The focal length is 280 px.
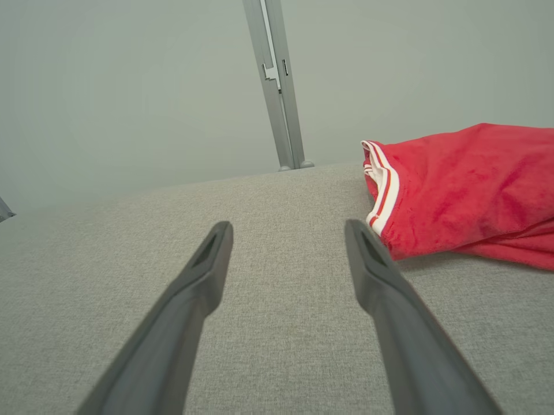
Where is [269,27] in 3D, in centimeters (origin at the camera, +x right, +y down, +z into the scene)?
(-1.4, -33.1, 54.5)

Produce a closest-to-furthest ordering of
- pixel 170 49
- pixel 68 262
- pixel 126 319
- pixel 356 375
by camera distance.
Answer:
1. pixel 356 375
2. pixel 126 319
3. pixel 68 262
4. pixel 170 49

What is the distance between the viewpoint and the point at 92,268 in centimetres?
31.1

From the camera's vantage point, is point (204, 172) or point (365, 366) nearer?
point (365, 366)

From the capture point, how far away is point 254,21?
1.765 ft

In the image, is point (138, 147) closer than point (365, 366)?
No

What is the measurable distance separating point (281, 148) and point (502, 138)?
45.4 centimetres

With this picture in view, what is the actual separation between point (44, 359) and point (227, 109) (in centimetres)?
54.2

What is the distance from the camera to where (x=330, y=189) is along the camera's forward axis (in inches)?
14.31

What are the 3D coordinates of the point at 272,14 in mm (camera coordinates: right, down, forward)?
(-8, -346, 529)

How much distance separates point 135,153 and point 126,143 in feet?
0.095

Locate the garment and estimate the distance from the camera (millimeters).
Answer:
(492, 191), 220 millimeters

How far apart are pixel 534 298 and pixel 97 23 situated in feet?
2.556

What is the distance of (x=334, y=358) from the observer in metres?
0.180

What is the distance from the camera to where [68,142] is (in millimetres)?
702

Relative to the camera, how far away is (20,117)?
0.681 m

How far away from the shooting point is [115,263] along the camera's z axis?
1.023ft

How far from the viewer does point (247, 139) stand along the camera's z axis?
666mm
